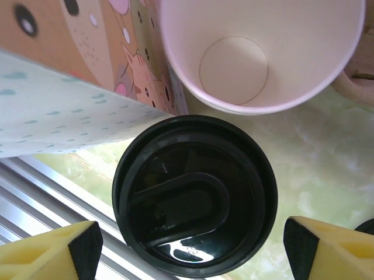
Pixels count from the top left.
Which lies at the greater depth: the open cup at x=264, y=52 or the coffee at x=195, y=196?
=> the open cup
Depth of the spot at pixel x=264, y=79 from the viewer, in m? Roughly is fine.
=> 0.21 meters
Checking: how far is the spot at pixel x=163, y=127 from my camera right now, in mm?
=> 117 millimeters
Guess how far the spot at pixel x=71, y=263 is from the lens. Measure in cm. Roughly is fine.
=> 7 centimeters
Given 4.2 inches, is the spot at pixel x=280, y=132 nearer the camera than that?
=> no
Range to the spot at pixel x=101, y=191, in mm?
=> 244 millimeters
